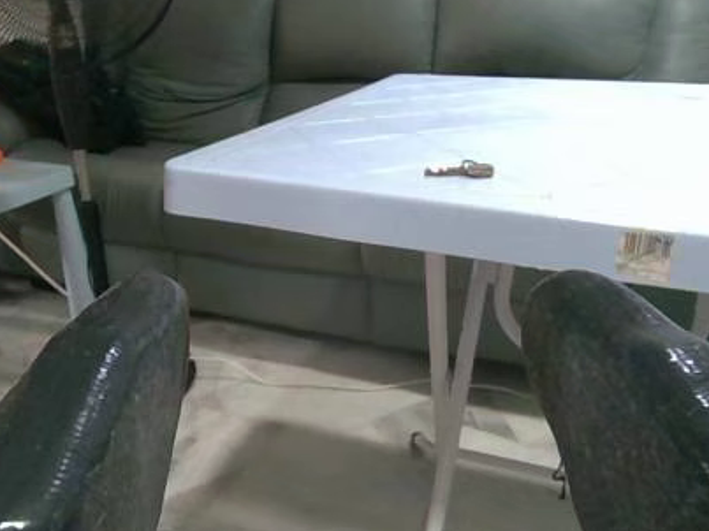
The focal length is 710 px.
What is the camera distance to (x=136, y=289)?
0.089m

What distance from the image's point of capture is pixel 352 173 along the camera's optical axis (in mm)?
595

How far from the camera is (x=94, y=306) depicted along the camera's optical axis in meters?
0.082

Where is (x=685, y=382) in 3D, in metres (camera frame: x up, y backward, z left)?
(-0.011, -0.071, -0.031)

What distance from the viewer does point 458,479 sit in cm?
130.0

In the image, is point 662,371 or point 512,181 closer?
point 662,371

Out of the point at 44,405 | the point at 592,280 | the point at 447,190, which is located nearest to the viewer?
the point at 44,405

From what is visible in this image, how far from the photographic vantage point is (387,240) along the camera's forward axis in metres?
0.540

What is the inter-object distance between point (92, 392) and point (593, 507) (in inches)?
2.22

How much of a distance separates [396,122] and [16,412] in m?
0.766

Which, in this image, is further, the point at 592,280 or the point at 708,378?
the point at 592,280

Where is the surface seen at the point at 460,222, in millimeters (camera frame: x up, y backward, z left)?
(31, -518, -74)

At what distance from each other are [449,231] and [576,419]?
0.439m

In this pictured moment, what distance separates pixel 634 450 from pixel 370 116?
0.784 meters

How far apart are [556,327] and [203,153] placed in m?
0.596

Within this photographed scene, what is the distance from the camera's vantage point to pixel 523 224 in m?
0.504

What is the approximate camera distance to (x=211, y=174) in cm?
58.6

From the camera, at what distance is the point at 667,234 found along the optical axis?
47.6 centimetres

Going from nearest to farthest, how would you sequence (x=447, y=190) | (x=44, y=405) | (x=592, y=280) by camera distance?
1. (x=44, y=405)
2. (x=592, y=280)
3. (x=447, y=190)

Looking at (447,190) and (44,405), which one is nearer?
(44,405)

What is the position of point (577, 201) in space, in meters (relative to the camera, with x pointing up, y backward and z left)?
(0.047, -0.531, -0.160)

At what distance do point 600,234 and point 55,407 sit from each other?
46.5 centimetres

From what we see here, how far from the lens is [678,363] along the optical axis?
0.073 metres
